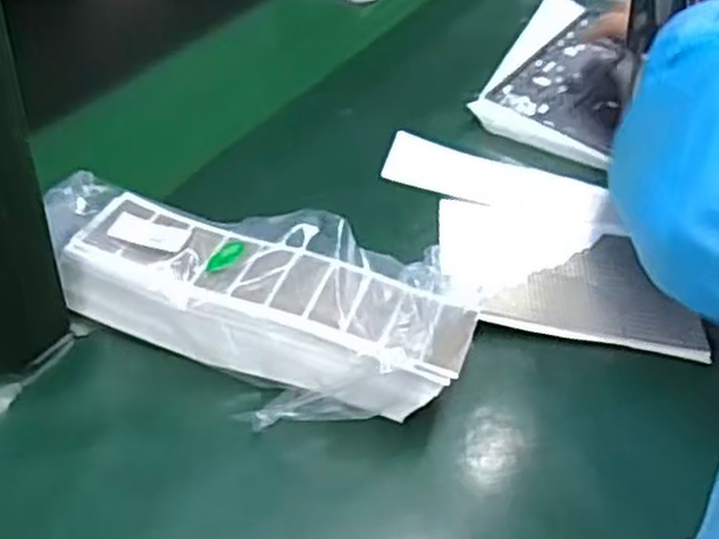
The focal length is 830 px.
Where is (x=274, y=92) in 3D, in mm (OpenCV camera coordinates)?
(-69, -140, 711)

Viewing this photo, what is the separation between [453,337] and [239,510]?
0.476ft

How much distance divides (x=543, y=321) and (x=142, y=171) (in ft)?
0.968

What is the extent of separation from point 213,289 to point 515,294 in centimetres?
19.9

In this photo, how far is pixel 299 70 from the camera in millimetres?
741

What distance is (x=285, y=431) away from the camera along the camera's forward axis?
440mm

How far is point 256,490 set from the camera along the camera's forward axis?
414mm

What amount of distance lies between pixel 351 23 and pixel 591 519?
549 millimetres

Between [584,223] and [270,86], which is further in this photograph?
[270,86]

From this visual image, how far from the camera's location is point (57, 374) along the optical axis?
447mm

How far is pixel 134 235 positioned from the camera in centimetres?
46.9

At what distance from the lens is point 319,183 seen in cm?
61.9

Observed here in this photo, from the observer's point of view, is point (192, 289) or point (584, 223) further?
point (584, 223)

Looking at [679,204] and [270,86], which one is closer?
[679,204]

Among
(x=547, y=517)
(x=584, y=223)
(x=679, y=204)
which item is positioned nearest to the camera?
(x=547, y=517)

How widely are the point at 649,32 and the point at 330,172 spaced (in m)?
0.242

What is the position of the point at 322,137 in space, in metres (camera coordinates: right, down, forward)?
(-0.028, -0.098, 0.668)

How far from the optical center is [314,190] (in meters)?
0.614

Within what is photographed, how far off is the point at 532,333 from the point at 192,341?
0.209 m

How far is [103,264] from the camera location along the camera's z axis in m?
0.449

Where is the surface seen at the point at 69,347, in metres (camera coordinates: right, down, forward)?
(-0.160, 0.045, 0.461)

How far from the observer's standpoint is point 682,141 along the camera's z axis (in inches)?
19.00

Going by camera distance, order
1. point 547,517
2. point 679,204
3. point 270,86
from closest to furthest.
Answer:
point 547,517 → point 679,204 → point 270,86
